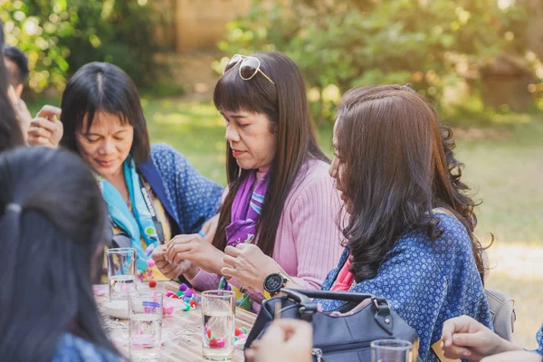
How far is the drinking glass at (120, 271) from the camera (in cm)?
266.4
